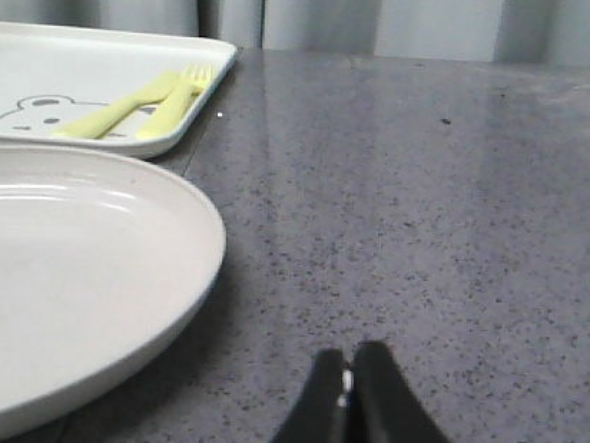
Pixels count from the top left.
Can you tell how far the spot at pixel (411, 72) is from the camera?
approximately 628mm
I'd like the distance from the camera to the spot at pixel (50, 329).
approximately 266mm
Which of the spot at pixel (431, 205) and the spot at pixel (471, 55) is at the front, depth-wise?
the spot at pixel (431, 205)
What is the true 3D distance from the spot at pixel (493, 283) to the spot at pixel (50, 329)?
approximately 182mm
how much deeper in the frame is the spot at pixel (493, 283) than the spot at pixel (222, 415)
approximately 76mm
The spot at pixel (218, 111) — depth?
approximately 506mm
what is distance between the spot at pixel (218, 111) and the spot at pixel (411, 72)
approximately 209mm
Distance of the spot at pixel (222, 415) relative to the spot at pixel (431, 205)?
approximately 189mm
